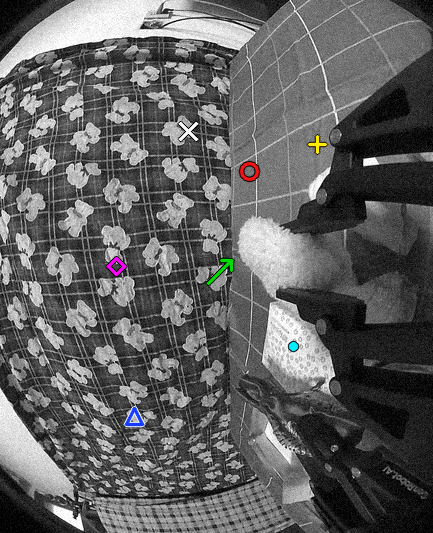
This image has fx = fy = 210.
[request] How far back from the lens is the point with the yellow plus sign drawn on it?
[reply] 19.4 centimetres or so.
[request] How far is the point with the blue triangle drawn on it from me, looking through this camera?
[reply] It's about 37.1 centimetres away.
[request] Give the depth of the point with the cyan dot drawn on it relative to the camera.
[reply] 18.1 centimetres or so.
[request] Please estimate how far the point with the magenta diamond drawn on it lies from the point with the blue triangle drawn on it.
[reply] Around 38.7 centimetres.
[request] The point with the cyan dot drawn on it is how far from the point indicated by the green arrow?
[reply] About 29.7 centimetres apart.
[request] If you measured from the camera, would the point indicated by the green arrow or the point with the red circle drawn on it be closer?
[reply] The point with the red circle drawn on it is nearer the lens.
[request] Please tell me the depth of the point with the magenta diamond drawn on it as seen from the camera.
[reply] Maybe 34.6 centimetres.
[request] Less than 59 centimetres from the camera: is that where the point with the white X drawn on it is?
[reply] Yes
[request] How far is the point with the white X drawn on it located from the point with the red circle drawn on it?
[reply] 17.5 centimetres
